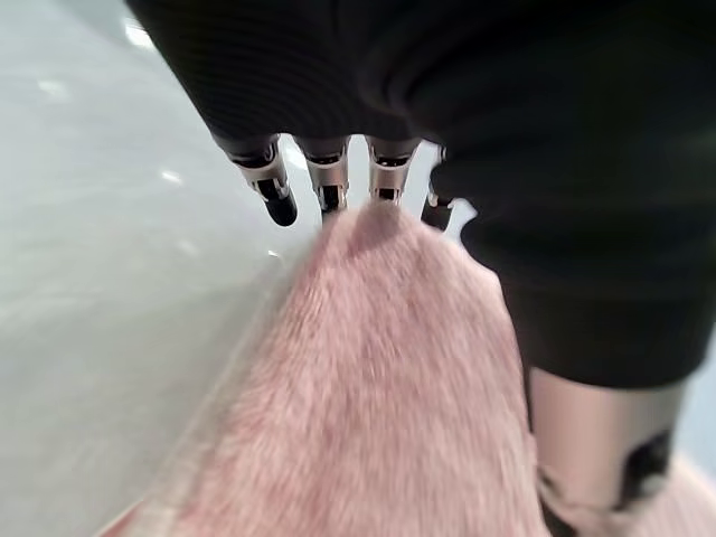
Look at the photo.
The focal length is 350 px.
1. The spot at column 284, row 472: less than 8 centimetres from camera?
no
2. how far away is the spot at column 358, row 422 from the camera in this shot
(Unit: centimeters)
15.9 centimetres
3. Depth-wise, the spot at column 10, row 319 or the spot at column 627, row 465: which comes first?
the spot at column 627, row 465
